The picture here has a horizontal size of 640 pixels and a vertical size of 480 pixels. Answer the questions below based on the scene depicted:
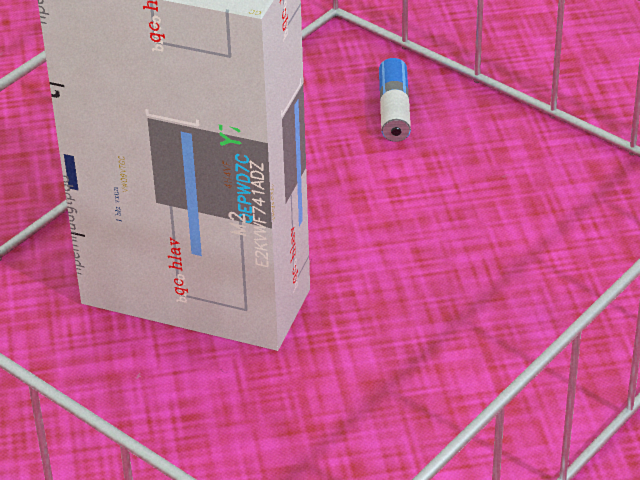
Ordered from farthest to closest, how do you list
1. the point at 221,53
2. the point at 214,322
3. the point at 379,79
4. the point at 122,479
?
the point at 379,79 > the point at 214,322 > the point at 122,479 > the point at 221,53

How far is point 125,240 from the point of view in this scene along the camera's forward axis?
81.7 centimetres

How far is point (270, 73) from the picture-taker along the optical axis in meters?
0.74

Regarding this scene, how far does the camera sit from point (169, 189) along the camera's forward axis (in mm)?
787

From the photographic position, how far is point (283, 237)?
80.0 cm

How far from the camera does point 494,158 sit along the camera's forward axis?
3.033 ft

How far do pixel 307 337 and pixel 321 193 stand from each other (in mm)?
97

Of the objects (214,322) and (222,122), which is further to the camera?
(214,322)

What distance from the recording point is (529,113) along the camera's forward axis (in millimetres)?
950

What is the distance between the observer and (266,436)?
793 mm

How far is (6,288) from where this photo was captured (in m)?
0.86

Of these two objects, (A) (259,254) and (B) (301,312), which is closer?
(A) (259,254)

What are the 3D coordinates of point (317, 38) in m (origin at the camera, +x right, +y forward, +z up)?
(-0.001, 1.000, 0.105)

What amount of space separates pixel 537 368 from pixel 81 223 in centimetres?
22.7

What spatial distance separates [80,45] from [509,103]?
278 millimetres

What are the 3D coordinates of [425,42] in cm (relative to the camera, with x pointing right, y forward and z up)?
(5.5, 99.6, 10.3)

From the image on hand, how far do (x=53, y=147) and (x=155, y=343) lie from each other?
0.15 meters

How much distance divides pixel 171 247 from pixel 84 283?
0.06 metres

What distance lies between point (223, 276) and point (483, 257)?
13.1 centimetres

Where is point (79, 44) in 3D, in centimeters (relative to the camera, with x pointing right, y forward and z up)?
(-9.5, 75.2, 7.7)

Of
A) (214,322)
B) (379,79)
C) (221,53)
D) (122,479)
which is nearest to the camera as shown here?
(221,53)

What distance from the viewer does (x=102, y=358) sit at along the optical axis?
32.64 inches
